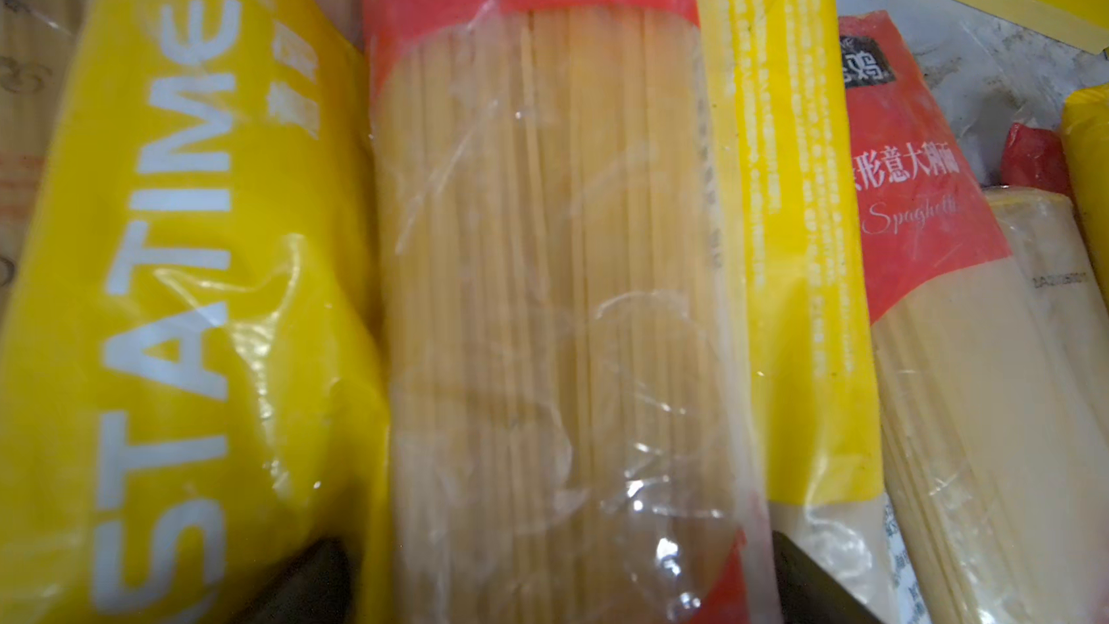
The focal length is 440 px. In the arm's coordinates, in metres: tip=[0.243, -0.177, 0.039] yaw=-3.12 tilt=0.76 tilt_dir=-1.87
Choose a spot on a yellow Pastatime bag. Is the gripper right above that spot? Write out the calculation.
Yellow Pastatime bag: at (167, 274)
Where the gripper would land: (549, 571)
Offset right in the picture: about -0.067 m
Offset up in the picture: about 0.049 m
Picture right, in the arm's axes = (cos(yaw), sin(yaw)) = (cos(-3.12), sin(-3.12)) = (-1.000, -0.022)
Picture up, in the arm's axes = (-sin(yaw), cos(yaw)) = (0.022, -1.000)
Move = offset right * picture right + offset up * picture up = -0.067 * (-1.000, -0.022) + 0.049 * (0.022, -1.000) = (0.068, -0.048) m
Goal = tip + move = (0.243, -0.177) + (0.068, -0.048) = (0.311, -0.225) m
Distance to move = sqrt(0.068^2 + (-0.048)^2) = 0.083 m
Lined up (within 0.02 m)? 0.083 >= 0.02, so no
